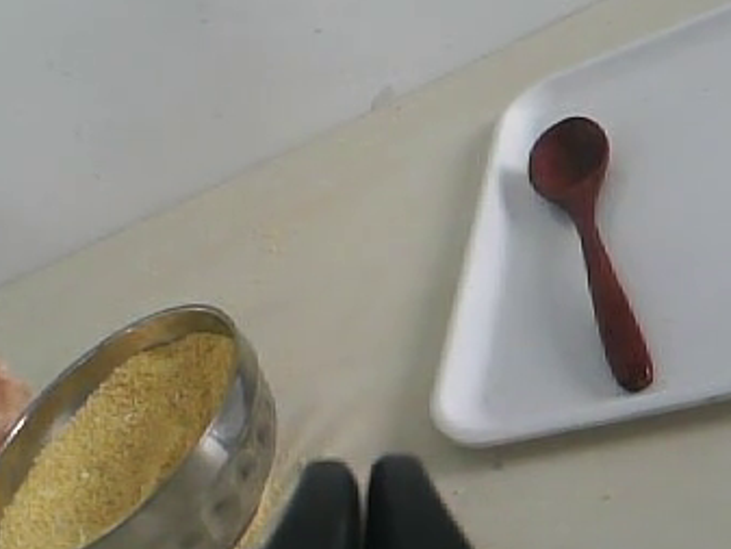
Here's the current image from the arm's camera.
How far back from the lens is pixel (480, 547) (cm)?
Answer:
37.7 cm.
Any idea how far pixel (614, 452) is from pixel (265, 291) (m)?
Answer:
0.278 m.
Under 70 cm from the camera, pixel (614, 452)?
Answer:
Yes.
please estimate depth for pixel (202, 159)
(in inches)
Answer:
30.1 in.
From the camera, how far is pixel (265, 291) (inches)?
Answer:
23.9 in.
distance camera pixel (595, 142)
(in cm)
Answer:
50.0 cm.
